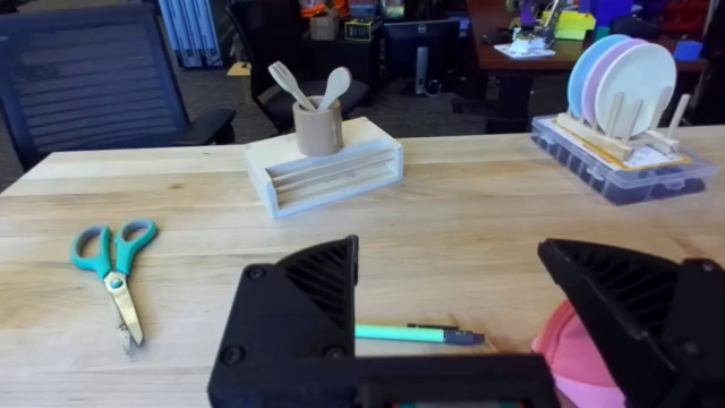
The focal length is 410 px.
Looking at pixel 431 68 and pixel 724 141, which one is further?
pixel 431 68

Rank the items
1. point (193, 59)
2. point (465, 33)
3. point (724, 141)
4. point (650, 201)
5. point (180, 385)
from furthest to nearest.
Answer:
point (193, 59) → point (465, 33) → point (724, 141) → point (650, 201) → point (180, 385)

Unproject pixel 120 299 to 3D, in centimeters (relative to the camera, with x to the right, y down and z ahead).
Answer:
(-22.4, 8.5, 38.7)

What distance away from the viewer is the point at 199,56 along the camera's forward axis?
143.90 inches

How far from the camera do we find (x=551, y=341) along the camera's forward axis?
0.286m

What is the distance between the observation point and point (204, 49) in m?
3.617

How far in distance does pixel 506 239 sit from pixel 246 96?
2968mm

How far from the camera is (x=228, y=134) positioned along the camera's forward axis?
113.6 cm

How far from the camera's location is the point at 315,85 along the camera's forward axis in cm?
214.2

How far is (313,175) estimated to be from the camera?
50.3 cm

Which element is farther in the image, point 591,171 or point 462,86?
point 462,86

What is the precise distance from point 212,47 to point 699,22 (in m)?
3.801

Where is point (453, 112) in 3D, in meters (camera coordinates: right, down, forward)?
(0.666, -0.676, 2.908)

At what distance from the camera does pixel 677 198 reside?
50.2 cm

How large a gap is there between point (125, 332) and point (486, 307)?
319 mm

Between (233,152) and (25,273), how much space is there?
12.15 inches

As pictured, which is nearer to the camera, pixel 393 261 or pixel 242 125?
pixel 393 261

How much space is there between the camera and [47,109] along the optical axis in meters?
1.135

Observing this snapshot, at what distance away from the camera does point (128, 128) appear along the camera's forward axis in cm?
119.9

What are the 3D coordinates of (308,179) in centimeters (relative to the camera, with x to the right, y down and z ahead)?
(-6.2, -3.6, 50.5)

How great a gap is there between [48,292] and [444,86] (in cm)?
321.0

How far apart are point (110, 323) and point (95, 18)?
110.4 cm

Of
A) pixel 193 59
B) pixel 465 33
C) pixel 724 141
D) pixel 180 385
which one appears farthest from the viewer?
pixel 193 59
